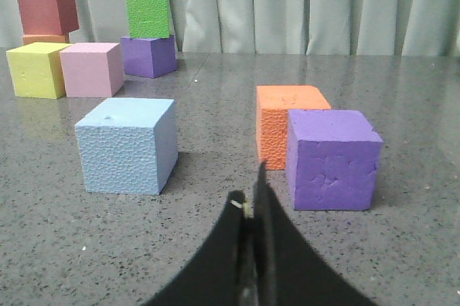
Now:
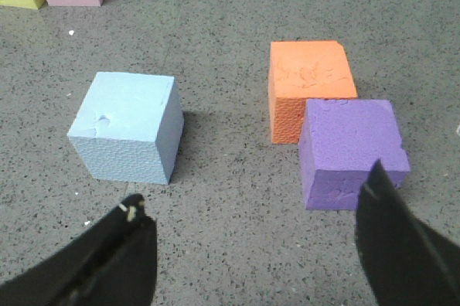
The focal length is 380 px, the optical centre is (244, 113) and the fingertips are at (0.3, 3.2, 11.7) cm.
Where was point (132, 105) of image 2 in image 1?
[135, 111]
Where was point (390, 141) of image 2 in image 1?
[362, 127]
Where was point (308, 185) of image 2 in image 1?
[293, 177]
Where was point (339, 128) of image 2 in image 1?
[317, 122]
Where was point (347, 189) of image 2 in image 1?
[331, 174]
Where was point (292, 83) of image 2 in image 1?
[275, 102]
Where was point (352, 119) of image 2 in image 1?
[328, 118]
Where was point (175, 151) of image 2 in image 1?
[168, 171]
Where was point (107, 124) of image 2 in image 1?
[112, 120]
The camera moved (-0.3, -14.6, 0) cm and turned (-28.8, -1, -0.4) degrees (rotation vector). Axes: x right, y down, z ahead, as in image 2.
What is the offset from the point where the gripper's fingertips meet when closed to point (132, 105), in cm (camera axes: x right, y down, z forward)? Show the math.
In image 1: (135, 111)
Lens distortion: small
Corrected for the turn = (135, 111) rotated by (28.8, 1, 0.4) degrees = (128, -99)
Disparity in y = -99 - 105 = -204 px
Pixels from centre = -99 - 113 = -212 px
Depth = (focal length * move down - pixels from centre * move ahead) / disparity = (380 * (-14.6) - (-212) * 0) / (-204) = (-5548 - 0) / (-204) = -5548 / (-204) = 27.2 cm
Right of the camera = (x - centre x) * depth / focal length = (132 - 244) * 27.2 / 380 = -8.0 cm
Down from the camera = (y - centre y) * depth / focal length = (105 - 113) * 27.2 / 380 = -0.6 cm
From the fingertips = (right, down, depth) - fingertips = (-8.0, -0.6, 27.2) - (0.3, 3.2, 11.7) = (-8.3, -3.8, 15.5) cm
Between the fingers? no
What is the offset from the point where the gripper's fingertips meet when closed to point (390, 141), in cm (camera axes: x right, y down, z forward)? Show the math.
In image 1: (362, 127)
Lens distortion: small
Corrected for the turn = (362, 127) rotated by (28.8, 1, 0.4) degrees = (385, -78)
Disparity in y = -78 - 141 = -219 px
Pixels from centre = -78 - 113 = -191 px
Depth = (focal length * move down - pixels from centre * move ahead) / disparity = (380 * (-14.6) - (-191) * 0) / (-219) = (-5548 - 0) / (-219) = -5548 / (-219) = 25.3 cm
Right of the camera = (x - centre x) * depth / focal length = (390 - 244) * 25.3 / 380 = 9.7 cm
Down from the camera = (y - centre y) * depth / focal length = (141 - 113) * 25.3 / 380 = 1.9 cm
From the fingertips = (right, down, depth) - fingertips = (9.7, 1.9, 25.3) - (0.3, 3.2, 11.7) = (9.4, -1.3, 13.6) cm
Between the fingers? no
